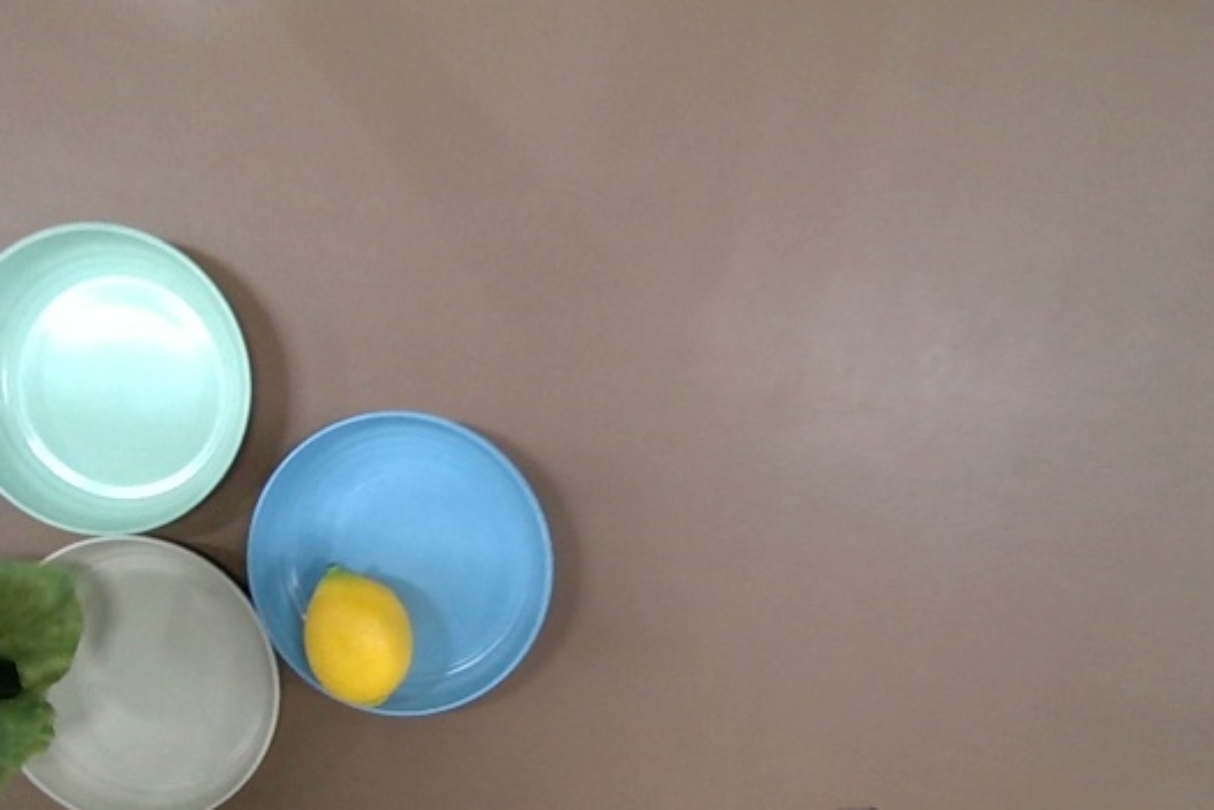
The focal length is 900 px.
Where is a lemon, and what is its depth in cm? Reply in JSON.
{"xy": [358, 633], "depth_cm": 53.5}
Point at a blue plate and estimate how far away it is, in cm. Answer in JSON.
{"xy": [439, 508], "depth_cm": 58.3}
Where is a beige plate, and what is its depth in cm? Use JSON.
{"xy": [171, 691], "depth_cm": 60.7}
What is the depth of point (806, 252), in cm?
56.6
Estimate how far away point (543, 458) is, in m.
0.585
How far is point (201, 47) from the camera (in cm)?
56.9
